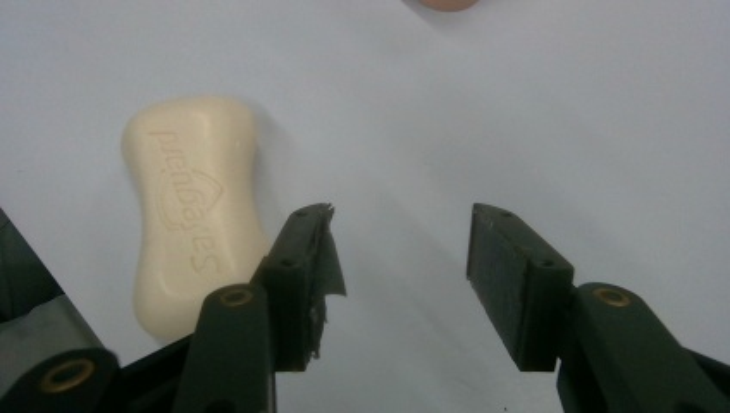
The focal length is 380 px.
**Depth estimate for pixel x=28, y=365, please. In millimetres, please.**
About 191 mm.

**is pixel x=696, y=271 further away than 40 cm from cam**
No.

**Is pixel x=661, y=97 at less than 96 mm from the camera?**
No.

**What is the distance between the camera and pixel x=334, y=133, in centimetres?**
About 17.1 cm.

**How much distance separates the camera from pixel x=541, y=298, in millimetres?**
About 72 mm.

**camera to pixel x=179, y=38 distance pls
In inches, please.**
About 7.0 in.

